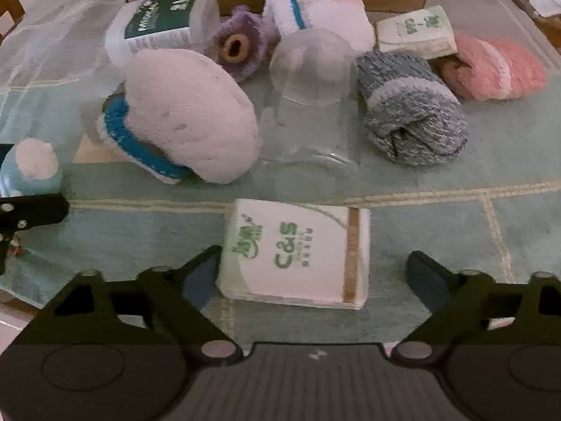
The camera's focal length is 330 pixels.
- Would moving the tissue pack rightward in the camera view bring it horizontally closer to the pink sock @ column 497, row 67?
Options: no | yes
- yes
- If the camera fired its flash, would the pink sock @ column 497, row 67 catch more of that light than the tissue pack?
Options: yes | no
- no
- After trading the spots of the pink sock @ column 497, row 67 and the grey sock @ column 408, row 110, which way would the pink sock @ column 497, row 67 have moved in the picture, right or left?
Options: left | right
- left
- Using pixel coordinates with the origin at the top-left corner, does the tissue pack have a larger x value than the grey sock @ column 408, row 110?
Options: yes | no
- no
